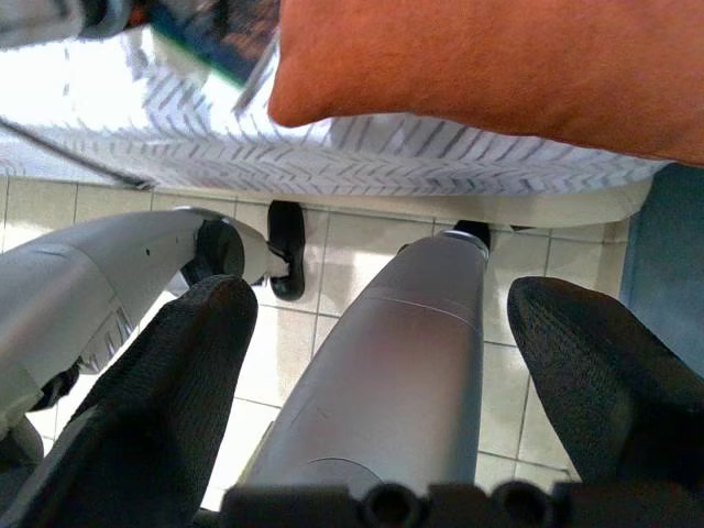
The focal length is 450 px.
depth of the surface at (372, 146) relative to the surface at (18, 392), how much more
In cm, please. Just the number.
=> 9.3
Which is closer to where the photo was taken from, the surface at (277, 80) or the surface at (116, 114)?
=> surface at (277, 80)
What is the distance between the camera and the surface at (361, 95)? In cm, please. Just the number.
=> 21.6
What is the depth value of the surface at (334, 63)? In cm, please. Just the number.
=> 21.2
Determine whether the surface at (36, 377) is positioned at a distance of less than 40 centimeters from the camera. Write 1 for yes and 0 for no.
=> 1
